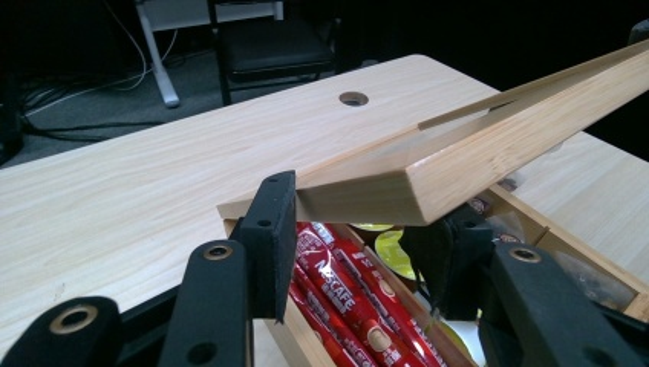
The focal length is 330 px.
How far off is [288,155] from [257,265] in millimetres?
374

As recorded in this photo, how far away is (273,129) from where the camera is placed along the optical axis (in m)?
0.48

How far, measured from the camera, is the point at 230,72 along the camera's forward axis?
1133 mm

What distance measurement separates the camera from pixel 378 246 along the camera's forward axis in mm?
250

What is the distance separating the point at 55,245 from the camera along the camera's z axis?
32.5 centimetres

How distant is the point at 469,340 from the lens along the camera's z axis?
8.51 inches

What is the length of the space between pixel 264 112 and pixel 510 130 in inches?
18.54

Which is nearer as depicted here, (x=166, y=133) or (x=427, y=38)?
(x=166, y=133)

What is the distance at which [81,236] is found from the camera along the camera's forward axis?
0.34m

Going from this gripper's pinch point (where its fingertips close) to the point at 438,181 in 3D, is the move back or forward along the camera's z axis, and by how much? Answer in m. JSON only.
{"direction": "back", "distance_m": 0.046}

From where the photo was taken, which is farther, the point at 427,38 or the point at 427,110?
the point at 427,38

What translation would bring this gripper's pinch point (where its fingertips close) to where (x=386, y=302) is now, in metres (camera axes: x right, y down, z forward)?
(0.032, 0.072, 0.108)

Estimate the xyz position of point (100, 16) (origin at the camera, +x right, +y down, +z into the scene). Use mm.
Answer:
(-956, -715, 1402)

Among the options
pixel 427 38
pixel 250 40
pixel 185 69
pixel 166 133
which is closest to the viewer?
pixel 166 133

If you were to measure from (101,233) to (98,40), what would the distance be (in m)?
1.55

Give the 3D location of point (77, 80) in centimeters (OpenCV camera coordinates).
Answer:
(-138.1, -57.8, 183.8)

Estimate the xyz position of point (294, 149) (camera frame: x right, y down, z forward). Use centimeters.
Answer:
(-4.1, -4.7, 45.4)

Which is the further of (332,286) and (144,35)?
(144,35)

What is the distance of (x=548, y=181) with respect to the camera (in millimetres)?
427

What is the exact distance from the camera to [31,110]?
1615mm

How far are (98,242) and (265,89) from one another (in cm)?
156.3

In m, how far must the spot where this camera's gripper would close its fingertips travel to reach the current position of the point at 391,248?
0.15

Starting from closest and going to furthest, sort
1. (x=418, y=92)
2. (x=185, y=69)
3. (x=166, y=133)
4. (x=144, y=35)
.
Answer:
(x=166, y=133) → (x=418, y=92) → (x=144, y=35) → (x=185, y=69)

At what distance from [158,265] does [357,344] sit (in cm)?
21.2

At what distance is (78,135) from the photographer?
4.853 ft

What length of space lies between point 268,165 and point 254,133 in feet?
0.24

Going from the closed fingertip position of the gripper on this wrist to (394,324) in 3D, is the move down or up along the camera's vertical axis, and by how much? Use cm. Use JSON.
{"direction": "down", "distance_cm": 8.3}
